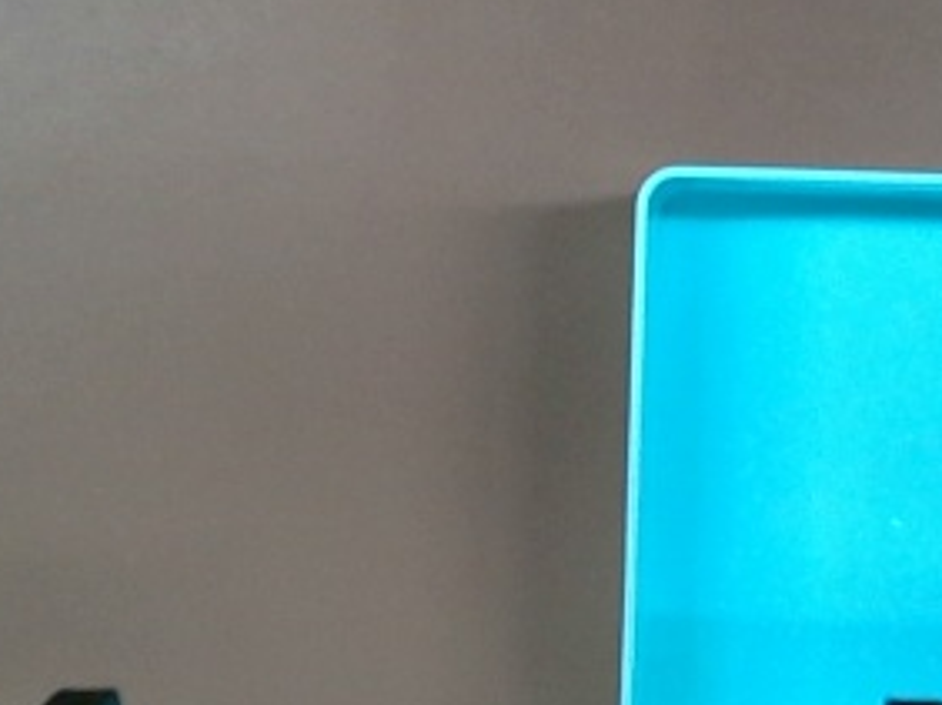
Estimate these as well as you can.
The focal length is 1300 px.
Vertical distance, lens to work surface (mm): 578
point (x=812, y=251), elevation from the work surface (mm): 0
